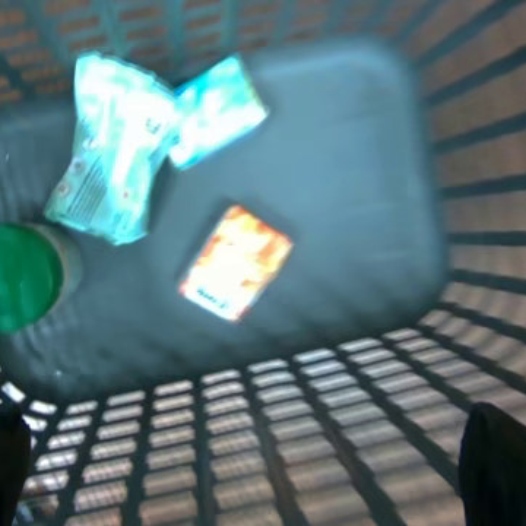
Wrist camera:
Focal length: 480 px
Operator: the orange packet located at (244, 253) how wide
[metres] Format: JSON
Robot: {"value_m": 0.053}
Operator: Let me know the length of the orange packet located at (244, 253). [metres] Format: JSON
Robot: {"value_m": 0.074}
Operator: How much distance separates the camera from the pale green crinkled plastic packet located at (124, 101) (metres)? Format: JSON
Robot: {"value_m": 0.317}
